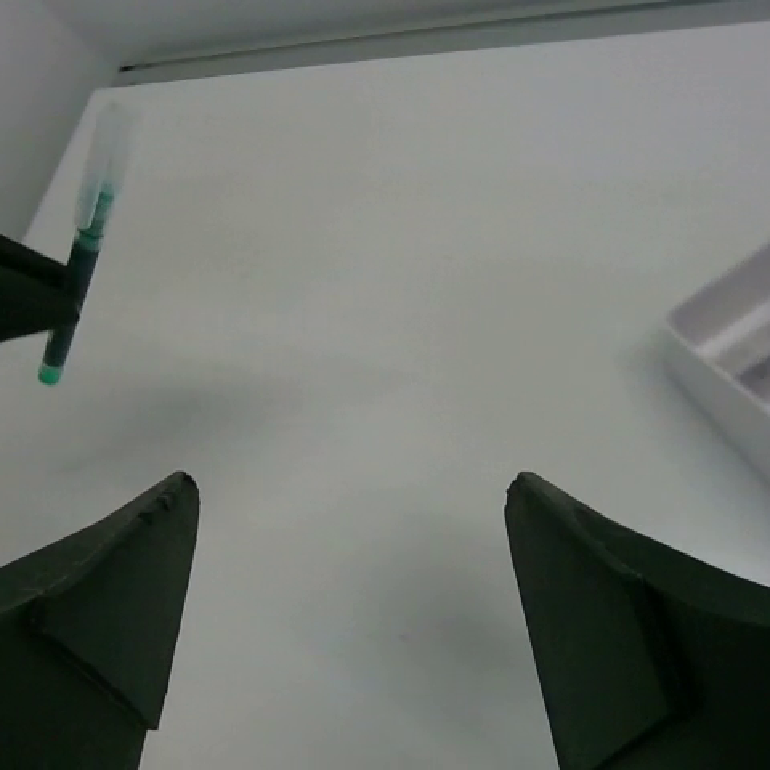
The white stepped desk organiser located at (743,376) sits 19.8 cm from the gripper's fingertips.
